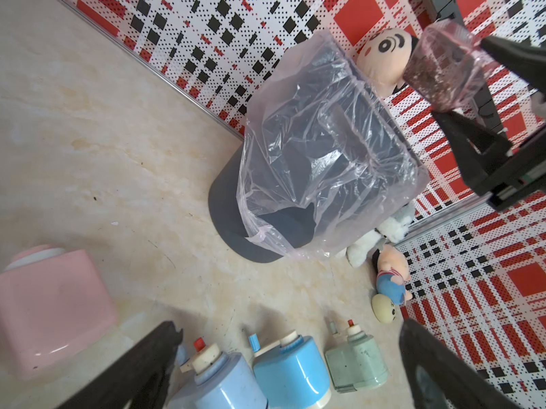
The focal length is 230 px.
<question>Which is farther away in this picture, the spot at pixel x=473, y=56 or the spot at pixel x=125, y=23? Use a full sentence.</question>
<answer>Of the two, the spot at pixel x=473, y=56 and the spot at pixel x=125, y=23, the farther is the spot at pixel x=125, y=23.</answer>
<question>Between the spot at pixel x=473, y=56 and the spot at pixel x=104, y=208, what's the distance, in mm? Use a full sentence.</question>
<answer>The estimated distance from the spot at pixel x=104, y=208 to the spot at pixel x=473, y=56 is 398 millimetres.</answer>
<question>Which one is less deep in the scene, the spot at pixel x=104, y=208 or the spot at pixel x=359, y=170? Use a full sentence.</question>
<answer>Between the spot at pixel x=359, y=170 and the spot at pixel x=104, y=208, the nearer to the camera turns out to be the spot at pixel x=359, y=170.</answer>
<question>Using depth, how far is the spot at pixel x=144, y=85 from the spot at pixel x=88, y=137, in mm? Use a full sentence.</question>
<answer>The spot at pixel x=144, y=85 and the spot at pixel x=88, y=137 are 172 millimetres apart.</answer>
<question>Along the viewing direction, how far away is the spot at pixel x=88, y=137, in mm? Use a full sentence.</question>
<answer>The distance from the camera to the spot at pixel x=88, y=137 comes out to 324 millimetres.</answer>
